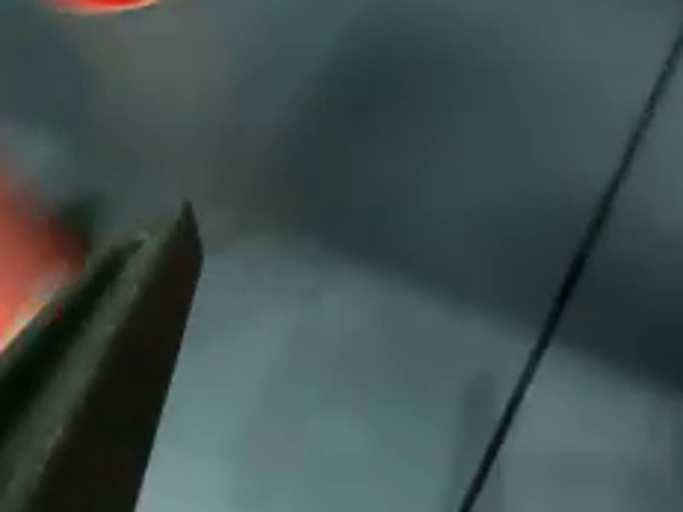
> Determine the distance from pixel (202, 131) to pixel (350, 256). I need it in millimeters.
Best guess: 78 millimeters.
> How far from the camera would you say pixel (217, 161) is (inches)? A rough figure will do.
Roughly 14 inches from the viewpoint.
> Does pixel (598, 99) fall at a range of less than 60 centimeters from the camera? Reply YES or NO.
YES
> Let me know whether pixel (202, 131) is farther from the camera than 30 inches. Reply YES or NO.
NO
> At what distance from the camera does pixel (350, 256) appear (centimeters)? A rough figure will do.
Its depth is about 34 centimeters.
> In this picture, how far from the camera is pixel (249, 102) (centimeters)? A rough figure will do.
The camera is 38 centimeters from pixel (249, 102).
